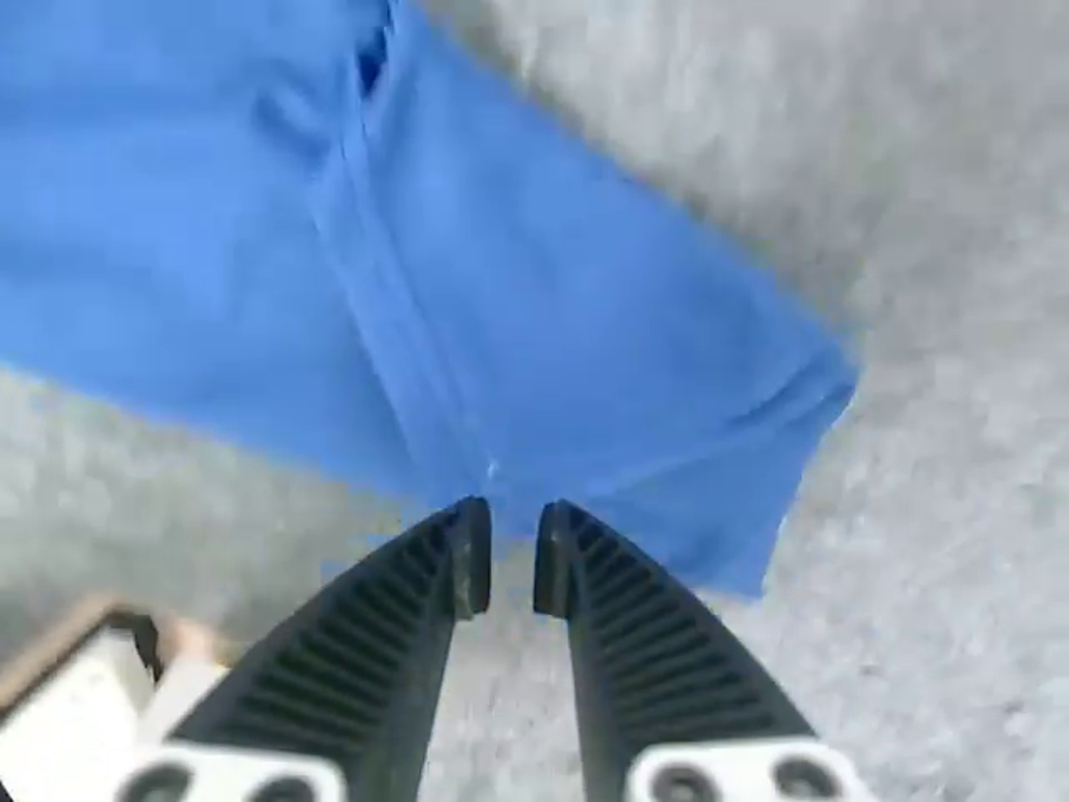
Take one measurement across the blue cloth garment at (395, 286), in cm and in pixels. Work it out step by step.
Actual span: about 12.7 cm
Opposite edges: (332, 475), (473, 59)
Span in the image = sqrt((473 - 332)^2 + (475 - 59)^2) = 439 px
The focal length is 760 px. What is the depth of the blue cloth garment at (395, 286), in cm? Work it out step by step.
Distance = focal length * actual span / span in the image = 760 * 12.7 / 439 = 22.0 cm
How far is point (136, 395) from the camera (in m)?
0.224
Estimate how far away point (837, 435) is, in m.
0.242
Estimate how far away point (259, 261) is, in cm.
21.3
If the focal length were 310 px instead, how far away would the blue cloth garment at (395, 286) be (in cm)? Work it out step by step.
Distance = focal length * actual span / span in the image = 310 * 12.7 / 439 = 9.0 cm
